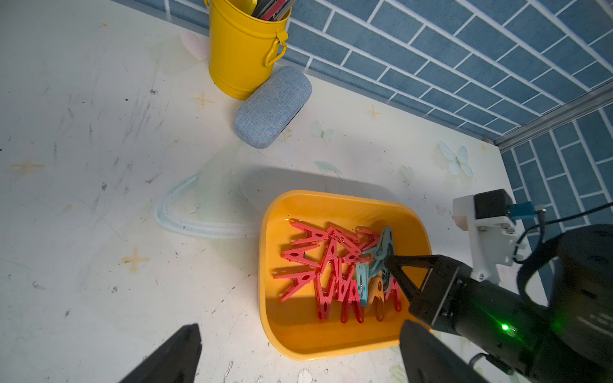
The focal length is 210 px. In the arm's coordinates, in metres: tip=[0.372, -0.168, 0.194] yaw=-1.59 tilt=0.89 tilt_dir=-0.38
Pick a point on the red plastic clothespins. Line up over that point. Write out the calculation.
Red plastic clothespins: pixel (300, 257)
Going straight down, the gripper lands at: (237, 301)
Offset right in the picture ~ 0.076 m
Offset up in the picture ~ 0.049 m
Picture right, in the arm's axes = (cos(yaw), sin(yaw)) = (cos(-1.59), sin(-1.59)) = (-0.019, -1.000)
Picture up, in the arm's axes = (-sin(yaw), cos(yaw)) = (1.000, -0.019)
Move = offset right * picture right + offset up * picture up = 0.076 * (-0.019, -1.000) + 0.049 * (1.000, -0.019) = (0.048, -0.077) m
New position = tip + move = (0.372, -0.168) + (0.048, -0.077) = (0.420, -0.245) m
Distance to move = sqrt(0.048**2 + (-0.077)**2) = 0.091 m
Lined up already (within 0.02 m)? 0.091 >= 0.02, so no
